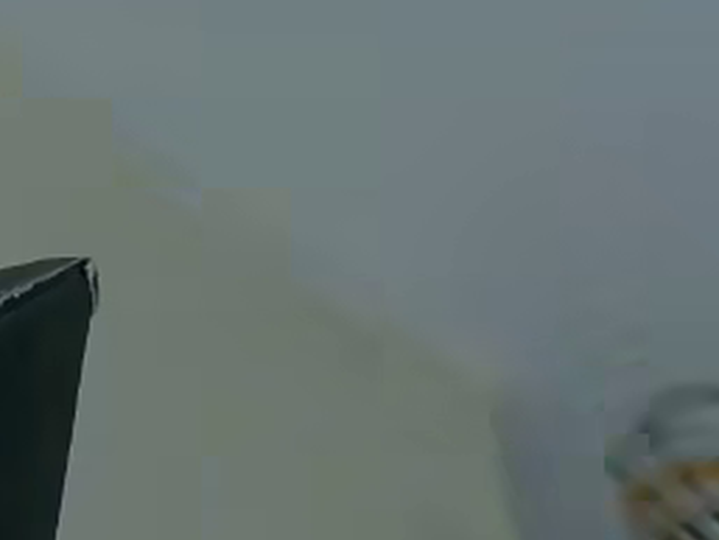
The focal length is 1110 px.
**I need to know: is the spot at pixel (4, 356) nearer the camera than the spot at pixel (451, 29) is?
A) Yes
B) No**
A

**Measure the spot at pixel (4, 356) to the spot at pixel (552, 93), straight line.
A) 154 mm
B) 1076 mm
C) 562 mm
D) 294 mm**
C

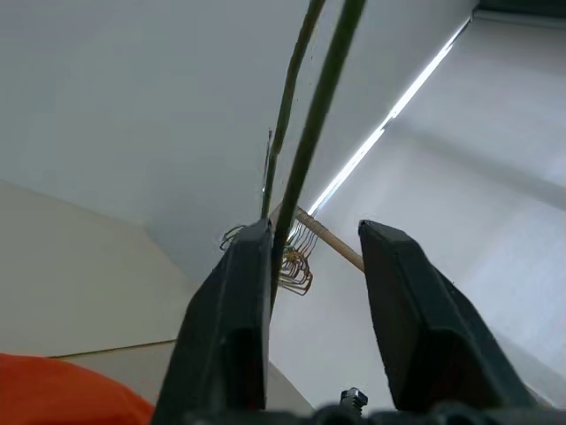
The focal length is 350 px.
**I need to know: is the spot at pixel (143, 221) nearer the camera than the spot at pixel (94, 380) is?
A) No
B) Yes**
A

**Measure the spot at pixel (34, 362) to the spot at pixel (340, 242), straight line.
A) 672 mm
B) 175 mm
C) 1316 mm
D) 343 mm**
A

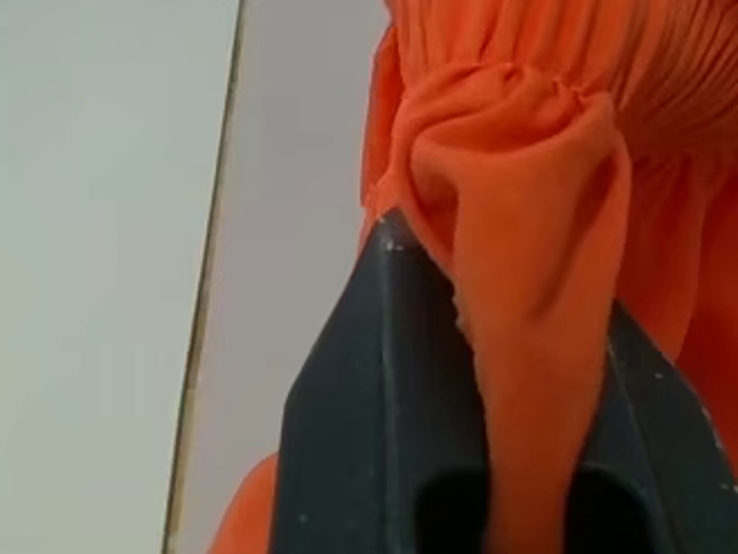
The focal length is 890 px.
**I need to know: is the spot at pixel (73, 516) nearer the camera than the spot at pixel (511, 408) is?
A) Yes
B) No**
B

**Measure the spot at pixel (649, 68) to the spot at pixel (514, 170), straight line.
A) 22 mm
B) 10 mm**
A

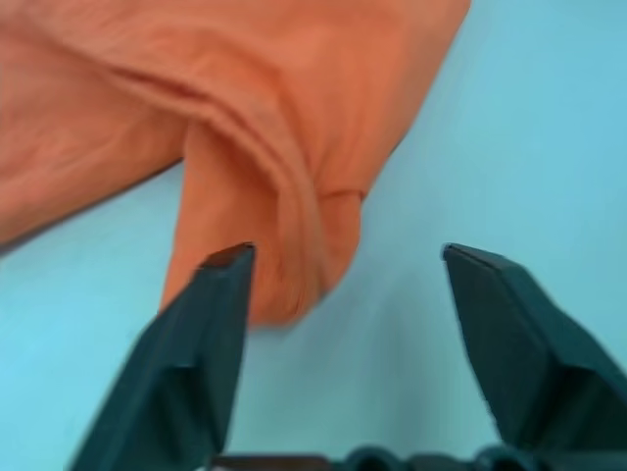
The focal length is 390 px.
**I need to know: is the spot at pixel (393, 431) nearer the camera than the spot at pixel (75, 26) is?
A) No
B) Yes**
B

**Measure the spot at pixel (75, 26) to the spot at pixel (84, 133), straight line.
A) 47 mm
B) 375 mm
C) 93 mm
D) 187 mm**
A

